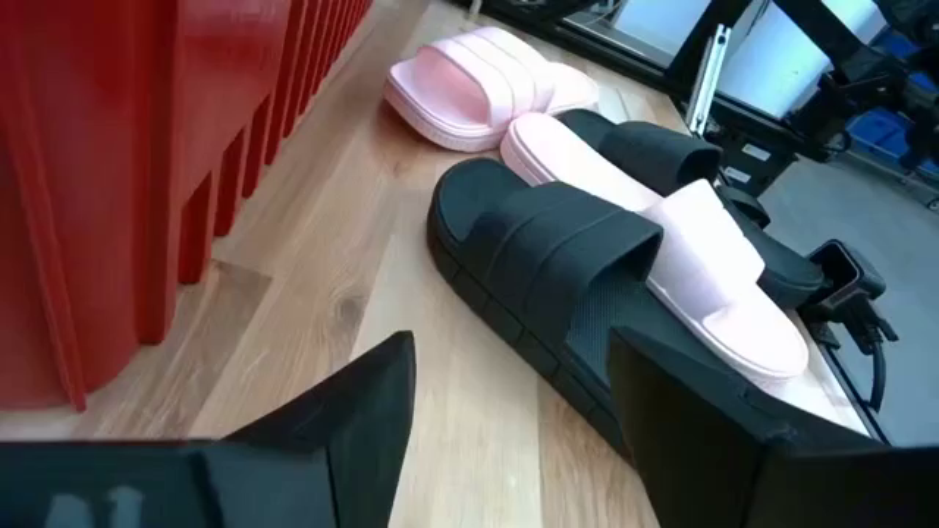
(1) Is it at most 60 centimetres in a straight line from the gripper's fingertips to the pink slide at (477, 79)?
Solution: Yep.
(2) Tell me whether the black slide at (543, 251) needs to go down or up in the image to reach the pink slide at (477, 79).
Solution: Up.
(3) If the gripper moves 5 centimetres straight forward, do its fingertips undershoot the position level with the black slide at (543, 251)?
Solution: Yep.
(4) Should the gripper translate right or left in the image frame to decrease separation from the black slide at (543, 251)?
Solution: Right.
